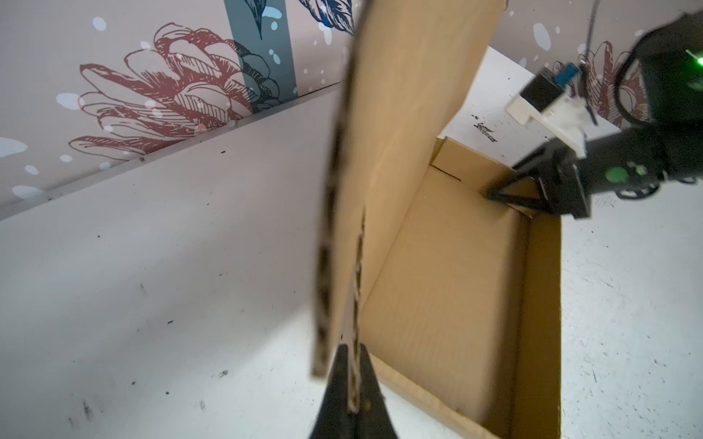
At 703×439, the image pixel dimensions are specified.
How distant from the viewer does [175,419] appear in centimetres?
19.8

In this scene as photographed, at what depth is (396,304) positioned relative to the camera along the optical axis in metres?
0.260

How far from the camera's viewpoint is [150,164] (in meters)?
0.314

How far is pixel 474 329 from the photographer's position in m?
0.261

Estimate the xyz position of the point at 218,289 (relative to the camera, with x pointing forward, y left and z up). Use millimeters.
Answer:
(251, 133, -71)

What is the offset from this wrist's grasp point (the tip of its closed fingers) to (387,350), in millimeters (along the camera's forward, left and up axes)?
(144, -37, -72)

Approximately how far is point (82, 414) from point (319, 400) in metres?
0.183

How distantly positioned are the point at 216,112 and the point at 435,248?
14.38 inches

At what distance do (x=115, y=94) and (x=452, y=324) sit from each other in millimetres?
449

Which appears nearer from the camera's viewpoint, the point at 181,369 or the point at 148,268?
the point at 181,369

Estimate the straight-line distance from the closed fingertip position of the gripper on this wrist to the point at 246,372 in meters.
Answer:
0.175

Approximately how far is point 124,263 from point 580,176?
0.482m

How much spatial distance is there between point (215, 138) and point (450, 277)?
35.6cm

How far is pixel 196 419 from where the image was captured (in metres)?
0.200

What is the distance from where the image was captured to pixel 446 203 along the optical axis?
0.338 metres

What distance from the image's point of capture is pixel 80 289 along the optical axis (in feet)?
0.768

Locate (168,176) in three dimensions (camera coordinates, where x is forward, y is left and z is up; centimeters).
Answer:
(30.8, 22.6, 4.4)

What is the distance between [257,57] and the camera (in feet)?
1.200

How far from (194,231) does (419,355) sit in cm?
26.9

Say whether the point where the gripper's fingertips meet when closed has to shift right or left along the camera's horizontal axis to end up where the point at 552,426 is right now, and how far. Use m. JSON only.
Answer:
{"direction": "right", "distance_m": 0.155}

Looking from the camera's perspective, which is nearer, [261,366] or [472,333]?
[261,366]

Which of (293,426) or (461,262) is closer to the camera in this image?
(293,426)

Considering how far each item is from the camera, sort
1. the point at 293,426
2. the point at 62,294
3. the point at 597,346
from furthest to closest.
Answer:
the point at 597,346 → the point at 62,294 → the point at 293,426

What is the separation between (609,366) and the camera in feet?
0.870

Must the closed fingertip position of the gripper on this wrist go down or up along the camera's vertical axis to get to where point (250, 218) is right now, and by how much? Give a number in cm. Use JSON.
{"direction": "up", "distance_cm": 4.6}

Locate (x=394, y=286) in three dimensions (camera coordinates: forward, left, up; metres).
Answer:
(0.268, -0.049, -0.074)

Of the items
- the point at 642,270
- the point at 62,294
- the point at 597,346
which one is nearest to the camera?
the point at 62,294
